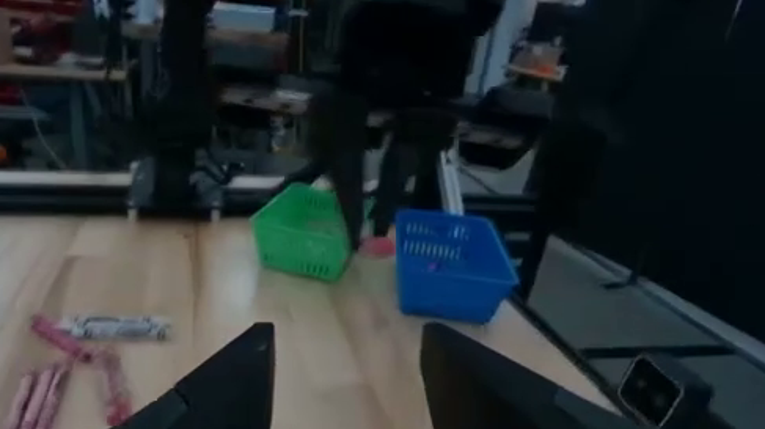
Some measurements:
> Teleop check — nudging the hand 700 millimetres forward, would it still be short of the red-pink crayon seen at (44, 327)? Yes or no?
no
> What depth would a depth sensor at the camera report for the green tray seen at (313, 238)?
537 millimetres
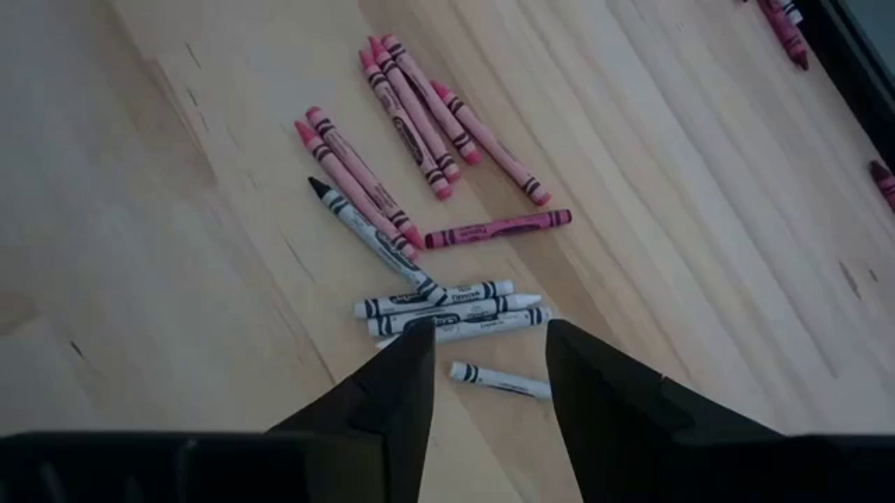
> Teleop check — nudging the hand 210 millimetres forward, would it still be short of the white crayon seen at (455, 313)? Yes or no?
no
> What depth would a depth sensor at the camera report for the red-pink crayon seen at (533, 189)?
249 millimetres
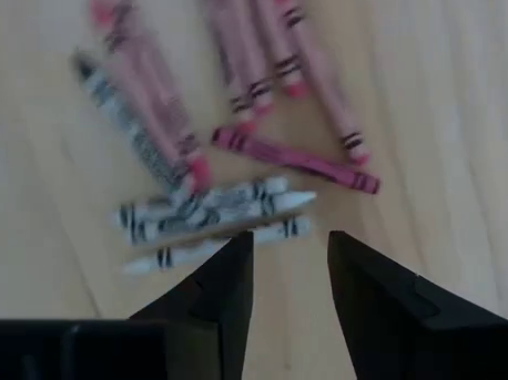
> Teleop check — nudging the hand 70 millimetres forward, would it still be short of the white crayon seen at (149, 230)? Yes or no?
no
